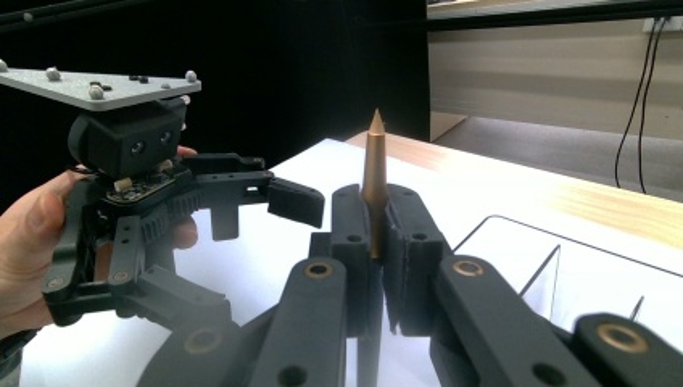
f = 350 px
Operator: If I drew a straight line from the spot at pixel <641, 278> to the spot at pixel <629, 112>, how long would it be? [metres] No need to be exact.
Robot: Approximately 1.33 meters.
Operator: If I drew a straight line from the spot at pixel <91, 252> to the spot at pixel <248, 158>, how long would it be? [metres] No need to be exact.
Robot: Approximately 0.11 meters.
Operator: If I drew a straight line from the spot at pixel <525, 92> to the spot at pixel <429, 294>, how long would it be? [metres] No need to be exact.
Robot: Approximately 1.57 meters.
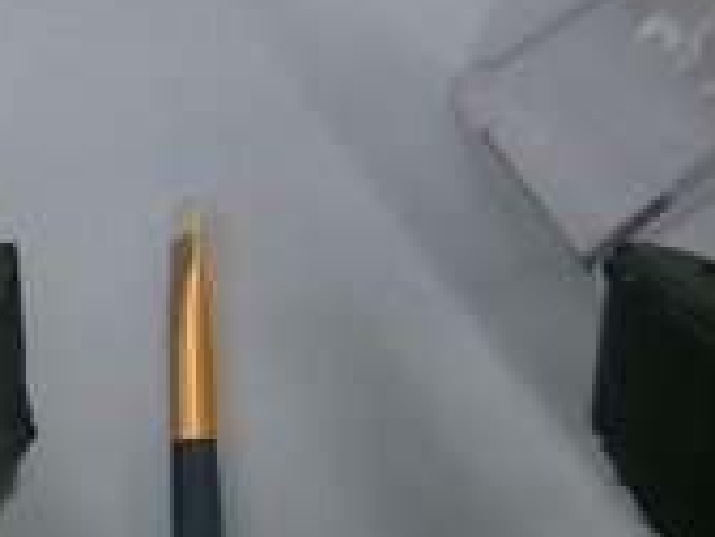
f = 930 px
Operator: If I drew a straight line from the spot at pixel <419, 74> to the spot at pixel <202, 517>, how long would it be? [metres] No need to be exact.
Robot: Approximately 0.09 meters.
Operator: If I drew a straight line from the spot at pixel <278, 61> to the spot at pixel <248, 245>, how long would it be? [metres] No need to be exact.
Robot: Approximately 0.04 meters.
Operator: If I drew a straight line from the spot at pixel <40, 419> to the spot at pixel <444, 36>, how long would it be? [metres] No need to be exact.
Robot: Approximately 0.10 meters.
